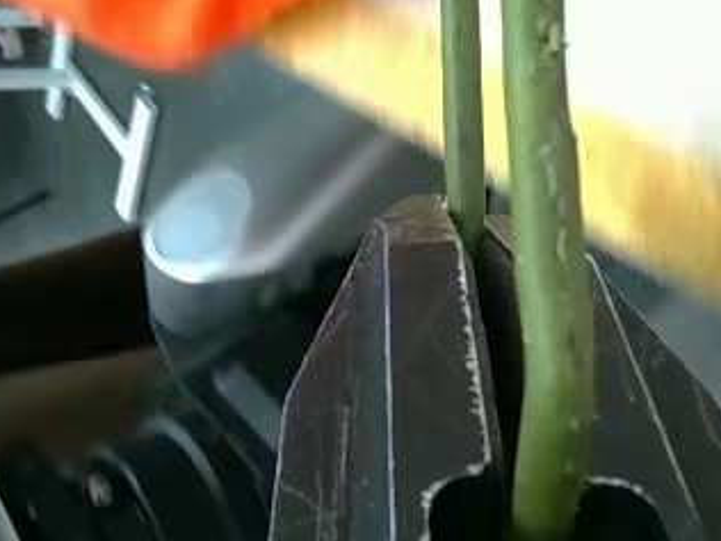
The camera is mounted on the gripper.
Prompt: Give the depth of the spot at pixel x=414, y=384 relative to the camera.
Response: Roughly 6 centimetres from the viewpoint.

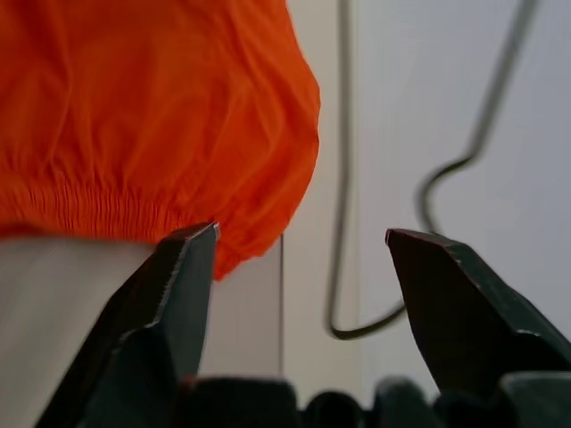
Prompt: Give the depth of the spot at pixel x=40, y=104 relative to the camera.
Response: Roughly 14 centimetres from the viewpoint.

